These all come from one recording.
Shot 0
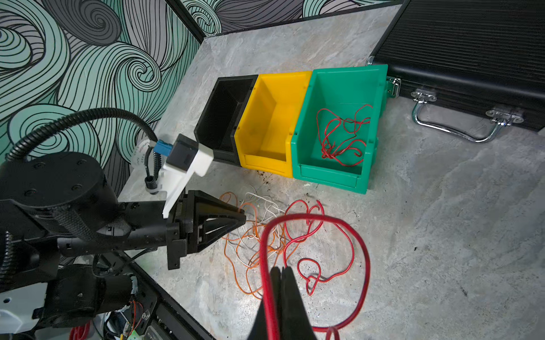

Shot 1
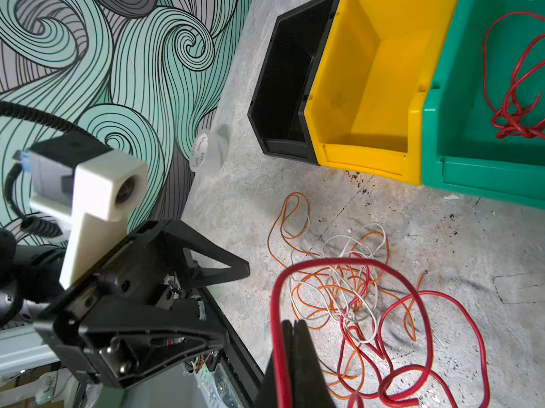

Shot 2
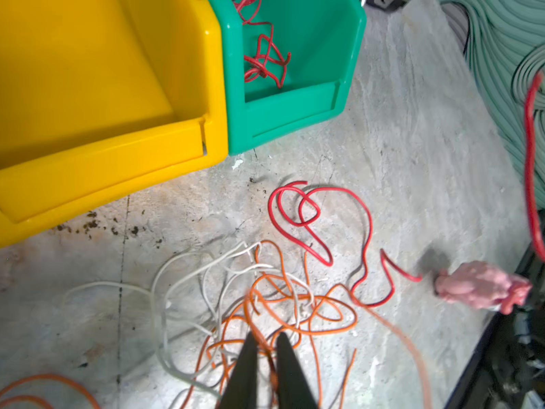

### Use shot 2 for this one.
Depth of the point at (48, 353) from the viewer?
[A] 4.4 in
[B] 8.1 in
[A]

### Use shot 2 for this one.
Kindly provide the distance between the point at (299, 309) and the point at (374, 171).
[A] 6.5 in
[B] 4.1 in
[A]

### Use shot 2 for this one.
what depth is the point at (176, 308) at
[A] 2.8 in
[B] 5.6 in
[B]

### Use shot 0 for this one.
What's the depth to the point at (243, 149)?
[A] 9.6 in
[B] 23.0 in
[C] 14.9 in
[C]

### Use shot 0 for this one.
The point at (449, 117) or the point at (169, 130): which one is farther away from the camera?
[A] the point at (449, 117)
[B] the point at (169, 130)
[B]

